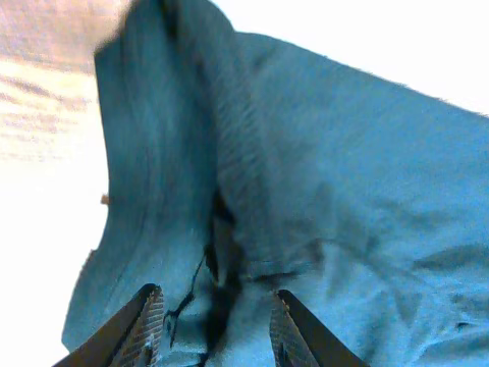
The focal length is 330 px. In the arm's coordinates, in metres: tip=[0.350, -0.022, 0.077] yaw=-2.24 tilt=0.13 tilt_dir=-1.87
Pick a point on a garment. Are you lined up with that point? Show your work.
Garment: pixel (393, 181)
Where the gripper would land: (197, 183)
Gap right in the picture ≈ 0.113 m
Gap up in the picture ≈ -0.004 m
Picture right, in the arm's axes = (cos(yaw), sin(yaw)) = (cos(-2.24), sin(-2.24)) = (-0.620, -0.784)
Picture up, in the arm's axes = (-sin(yaw), cos(yaw)) = (0.784, -0.620)
Move = gap right × picture right + gap up × picture up = 0.113 × (-0.620, -0.784) + (-0.004) × (0.784, -0.620) = (-0.073, -0.086) m
Goal = tip + move = (0.350, -0.022) + (-0.073, -0.086) = (0.277, -0.108) m
Distance to move = √((-0.073)² + (-0.086)²) = 0.113 m
Lined up (within 0.02 m)? 0.113 ≥ 0.02, so no
